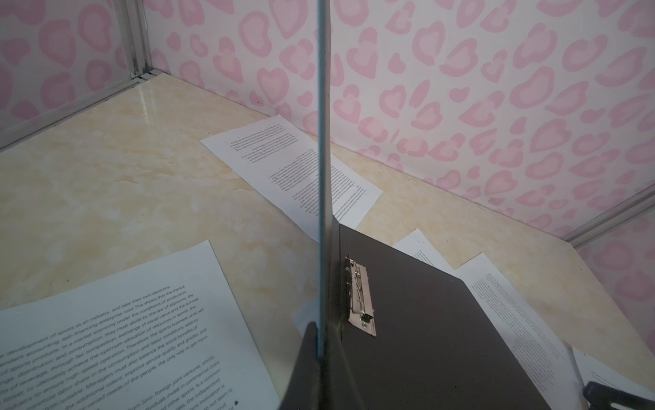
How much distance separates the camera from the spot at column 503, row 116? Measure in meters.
Close to 0.490 m.
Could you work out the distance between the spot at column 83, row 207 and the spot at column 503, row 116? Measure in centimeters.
About 72.9 cm apart.
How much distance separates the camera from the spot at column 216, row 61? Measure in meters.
That's 0.503 m.
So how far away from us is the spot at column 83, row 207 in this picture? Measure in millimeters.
266 mm or so.
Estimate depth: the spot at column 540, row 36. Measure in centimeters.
Maybe 40.3 cm.
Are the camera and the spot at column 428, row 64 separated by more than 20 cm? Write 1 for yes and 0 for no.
1
